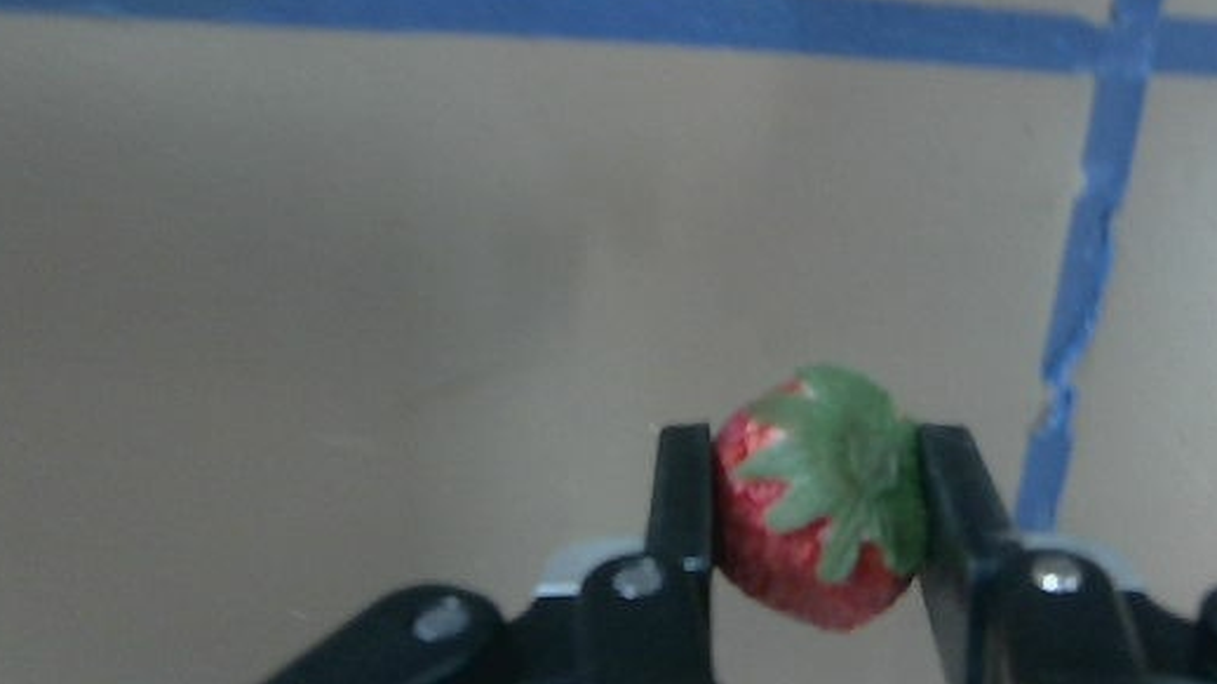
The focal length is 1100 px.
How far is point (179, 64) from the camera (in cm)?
15.7
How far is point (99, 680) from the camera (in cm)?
18.7
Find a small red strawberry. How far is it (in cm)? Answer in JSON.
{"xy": [818, 494], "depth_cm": 13.8}
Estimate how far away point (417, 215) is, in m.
0.17
